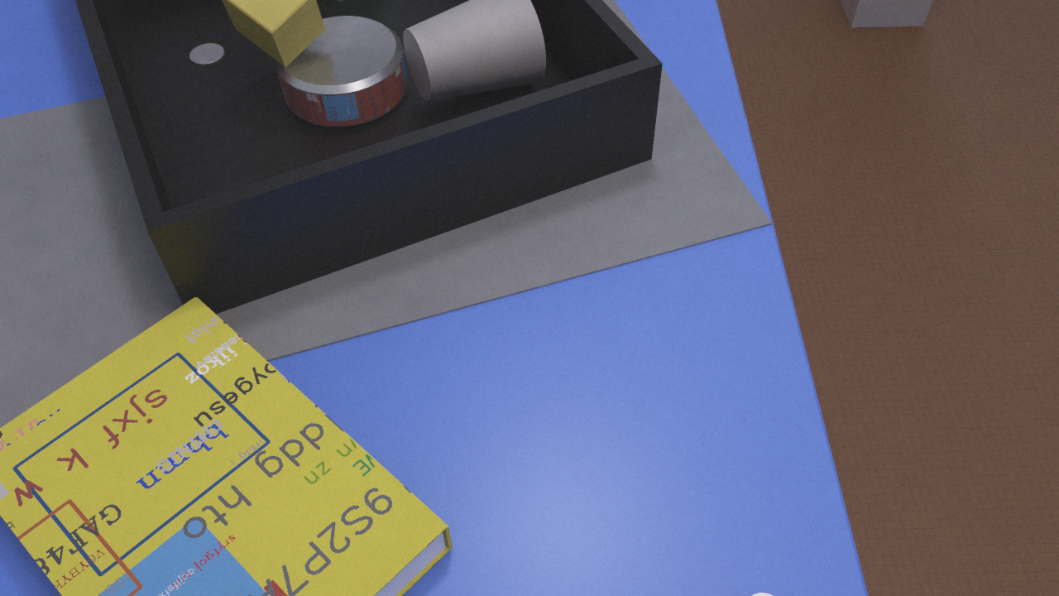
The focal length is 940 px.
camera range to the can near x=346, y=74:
608 mm
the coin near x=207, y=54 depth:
679 mm
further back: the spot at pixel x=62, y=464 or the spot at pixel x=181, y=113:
The spot at pixel x=181, y=113
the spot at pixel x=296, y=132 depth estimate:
626 mm
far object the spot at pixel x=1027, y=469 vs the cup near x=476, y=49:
The spot at pixel x=1027, y=469
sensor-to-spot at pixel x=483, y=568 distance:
435 mm
